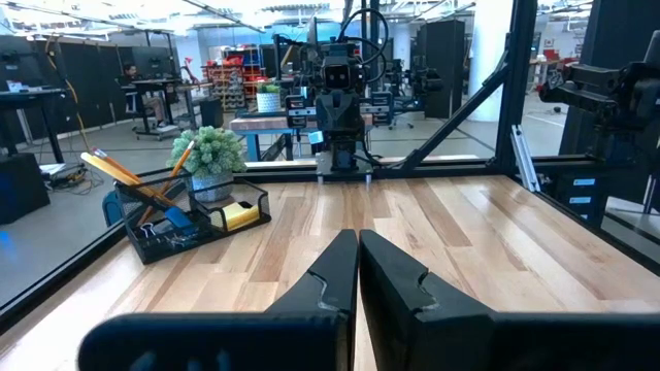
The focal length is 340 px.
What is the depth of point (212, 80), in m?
4.351
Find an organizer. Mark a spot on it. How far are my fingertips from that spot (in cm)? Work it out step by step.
Where the fingertips would meet: pixel (363, 246), depth ≈ 11.0 cm
Organizer: pixel (161, 240), depth ≈ 48.6 cm
Ahead = object depth - fingertip depth = 48.6 - 11.0 = 37.6 cm
Right of the fingertips ≈ -26.1 cm
Down from the fingertips ≈ 5.8 cm
Total distance = sqrt(ahead^2 + right^2 + down^2) = sqrt(37.6^2 + (-26.1)^2 + 5.8^2) = 46.1 cm
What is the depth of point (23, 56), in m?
3.513
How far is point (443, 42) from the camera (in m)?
3.909
